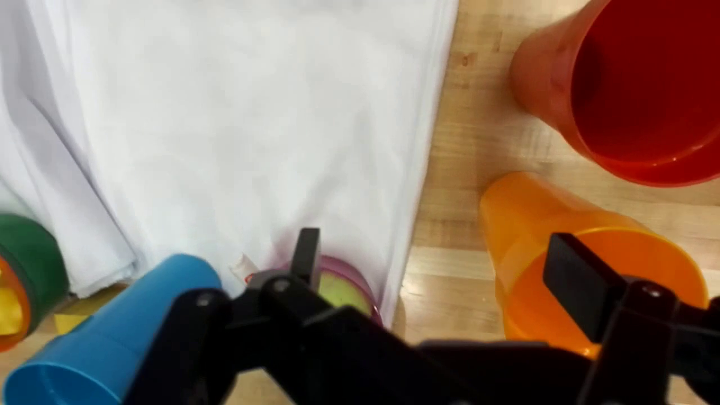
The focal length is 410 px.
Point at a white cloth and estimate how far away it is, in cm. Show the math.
Location: (259, 100)
Opposite edges: (88, 162), (426, 162)
Size in the image = 426 − 88 = 338 px
True size ≈ 28.5 cm
Distance from the camera = focal length × true size / size in the image = 410 × 28.5 / 338 = 34.6 cm
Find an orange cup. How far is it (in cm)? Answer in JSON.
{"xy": [529, 208], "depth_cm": 24.4}
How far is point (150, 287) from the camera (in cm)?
32.5
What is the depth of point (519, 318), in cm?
20.8
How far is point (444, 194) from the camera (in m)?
0.338
